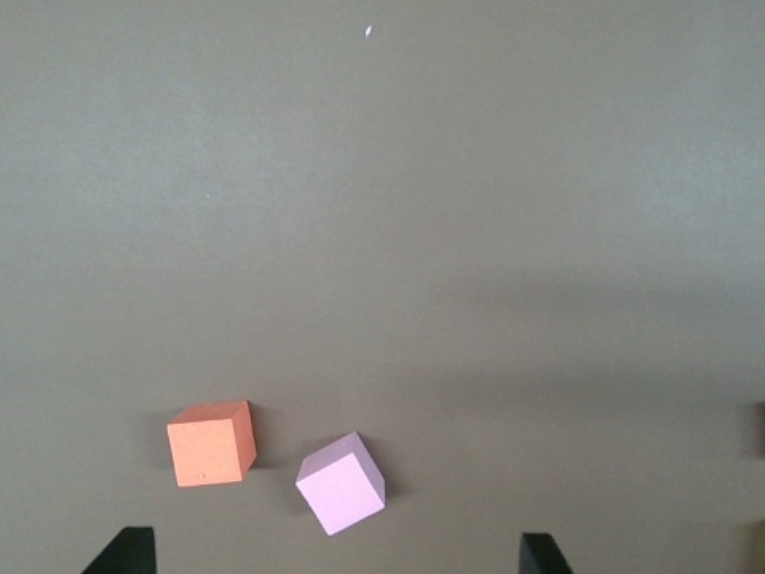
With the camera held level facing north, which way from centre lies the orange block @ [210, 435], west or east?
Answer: West
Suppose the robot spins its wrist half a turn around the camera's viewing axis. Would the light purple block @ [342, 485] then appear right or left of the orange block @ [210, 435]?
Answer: Left
